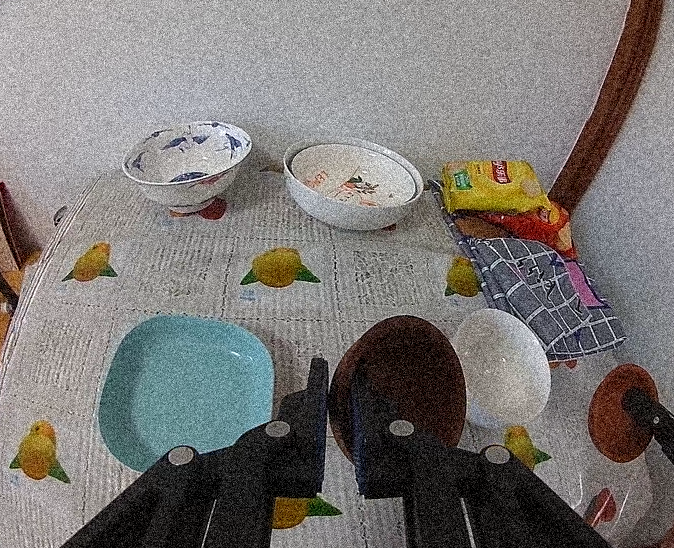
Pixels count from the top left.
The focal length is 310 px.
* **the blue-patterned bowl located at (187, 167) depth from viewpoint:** 42.7 centimetres
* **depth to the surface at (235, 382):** 25.2 centimetres
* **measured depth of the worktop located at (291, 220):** 41.7 centimetres
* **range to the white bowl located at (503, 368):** 30.1 centimetres
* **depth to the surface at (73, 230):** 33.4 centimetres
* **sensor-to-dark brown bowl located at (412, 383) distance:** 12.6 centimetres
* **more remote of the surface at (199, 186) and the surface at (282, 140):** The surface at (282, 140)
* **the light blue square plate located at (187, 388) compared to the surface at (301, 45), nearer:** The light blue square plate located at (187, 388)
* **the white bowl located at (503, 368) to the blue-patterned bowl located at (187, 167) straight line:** 51.2 centimetres
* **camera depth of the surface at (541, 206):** 41.9 centimetres
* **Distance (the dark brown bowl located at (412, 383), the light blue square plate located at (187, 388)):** 20.5 centimetres
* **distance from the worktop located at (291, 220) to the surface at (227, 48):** 28.8 centimetres
